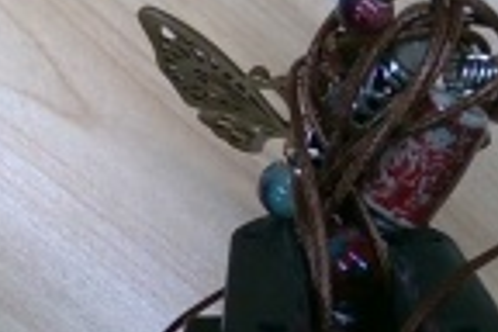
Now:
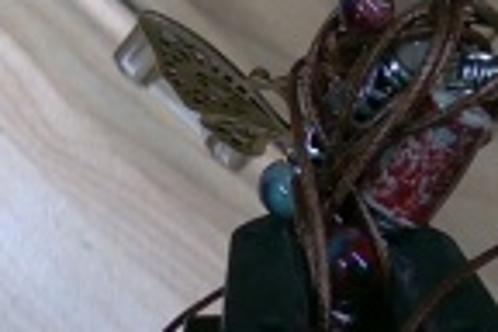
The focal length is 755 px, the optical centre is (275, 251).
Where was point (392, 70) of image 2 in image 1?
moved
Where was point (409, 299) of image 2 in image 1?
on the gripper
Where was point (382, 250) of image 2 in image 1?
on the gripper
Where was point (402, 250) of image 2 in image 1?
on the gripper
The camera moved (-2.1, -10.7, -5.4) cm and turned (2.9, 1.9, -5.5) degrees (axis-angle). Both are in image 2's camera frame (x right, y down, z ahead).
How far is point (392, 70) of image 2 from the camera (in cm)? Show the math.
Match in image 1: it moved, so can't triangulate
Depth by eye: about 9.9 cm
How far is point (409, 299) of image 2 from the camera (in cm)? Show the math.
Match in image 1: it moves with the camera, so can't triangulate
Depth by eye: about 8.7 cm
